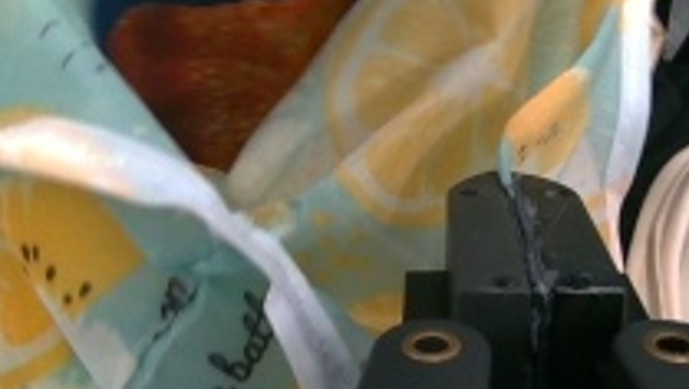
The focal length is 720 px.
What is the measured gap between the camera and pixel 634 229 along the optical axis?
307mm

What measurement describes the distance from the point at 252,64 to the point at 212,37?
1.2 centimetres

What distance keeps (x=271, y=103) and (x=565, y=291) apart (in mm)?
89

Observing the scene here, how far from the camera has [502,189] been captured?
0.354ft

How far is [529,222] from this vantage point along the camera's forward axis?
96 mm

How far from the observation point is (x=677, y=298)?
0.266m

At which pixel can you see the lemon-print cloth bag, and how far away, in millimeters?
(149,387), 127 millimeters

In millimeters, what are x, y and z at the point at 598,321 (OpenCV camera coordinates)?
(29, 15, 79)

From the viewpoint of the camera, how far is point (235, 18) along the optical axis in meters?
0.129

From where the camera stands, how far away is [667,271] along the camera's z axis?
0.276 meters

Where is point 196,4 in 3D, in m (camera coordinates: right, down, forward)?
(-0.024, -0.031, 0.124)

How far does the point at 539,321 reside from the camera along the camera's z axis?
8.1 centimetres

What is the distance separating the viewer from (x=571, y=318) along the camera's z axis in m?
0.079
